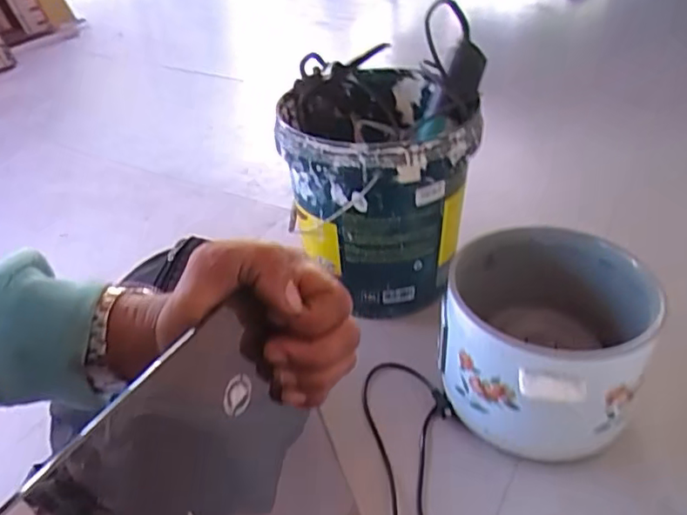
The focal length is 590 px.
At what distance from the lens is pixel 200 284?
11.37 inches

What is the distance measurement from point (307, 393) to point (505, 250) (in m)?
0.52

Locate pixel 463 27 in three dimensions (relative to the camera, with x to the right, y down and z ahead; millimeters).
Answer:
(184, -353, 908)

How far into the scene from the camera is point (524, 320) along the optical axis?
80.8cm

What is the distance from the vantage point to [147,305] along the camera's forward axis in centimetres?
31.6

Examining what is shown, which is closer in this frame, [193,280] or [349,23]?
[193,280]

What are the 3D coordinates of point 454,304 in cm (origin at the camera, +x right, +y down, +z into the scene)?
(13.2, 5.6, 70.9)

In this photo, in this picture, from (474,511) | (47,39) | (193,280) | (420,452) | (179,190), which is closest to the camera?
(193,280)

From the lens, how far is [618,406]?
0.67 m

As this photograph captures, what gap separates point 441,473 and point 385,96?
0.60 meters

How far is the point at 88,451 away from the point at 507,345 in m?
0.45

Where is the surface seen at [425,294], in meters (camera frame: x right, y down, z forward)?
(0.128, 0.058, 0.927)

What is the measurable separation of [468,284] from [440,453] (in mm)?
230

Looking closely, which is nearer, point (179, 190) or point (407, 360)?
point (407, 360)

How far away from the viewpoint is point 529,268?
0.78 metres

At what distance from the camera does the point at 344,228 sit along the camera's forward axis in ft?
2.75

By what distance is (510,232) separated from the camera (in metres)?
0.78

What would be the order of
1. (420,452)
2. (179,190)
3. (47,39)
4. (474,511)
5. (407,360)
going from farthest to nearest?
(47,39) > (179,190) > (407,360) > (420,452) > (474,511)

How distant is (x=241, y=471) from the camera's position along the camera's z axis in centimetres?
80.7

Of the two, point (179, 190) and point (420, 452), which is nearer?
point (420, 452)

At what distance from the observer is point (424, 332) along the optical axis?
0.95 metres

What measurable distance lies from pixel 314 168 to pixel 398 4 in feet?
6.32

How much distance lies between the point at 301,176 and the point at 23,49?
5.523 ft
